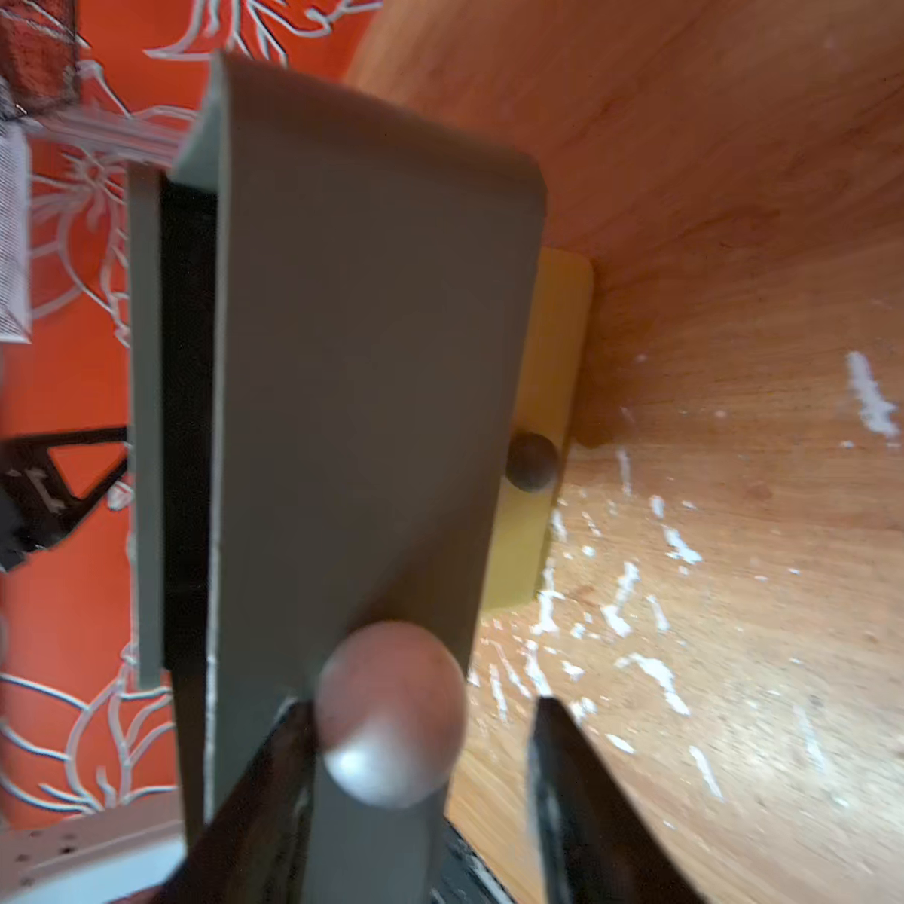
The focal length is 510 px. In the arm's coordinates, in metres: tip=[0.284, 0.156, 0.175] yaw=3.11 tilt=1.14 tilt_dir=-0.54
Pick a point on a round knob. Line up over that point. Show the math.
Round knob: at (392, 736)
Going straight down, the gripper lands at: (860, 605)
Offset right in the picture ≈ 0.008 m (as if seen from straight overhead; perspective puts the point's pixel left of the landing spot)
Offset up in the picture ≈ 0.006 m (as if seen from straight overhead; perspective puts the point's pixel below the landing spot)
Picture right, in the arm's axes = (cos(yaw), sin(yaw)) = (cos(3.11), sin(3.11)) = (-1.000, 0.032)
Picture up, in the arm's axes = (-sin(yaw), cos(yaw)) = (-0.032, -1.000)
Move = offset right · picture right + offset up · picture up = 0.008 · (-1.000, 0.032) + 0.006 · (-0.032, -1.000) = (-0.008, -0.006) m
Goal = tip + move = (0.284, 0.156) + (-0.008, -0.006) = (0.276, 0.150) m
Length of the move = √((-0.008)² + (-0.006)²) = 0.010 m
Already lined up (within 0.02 m)? 0.010 < 0.02, so yes
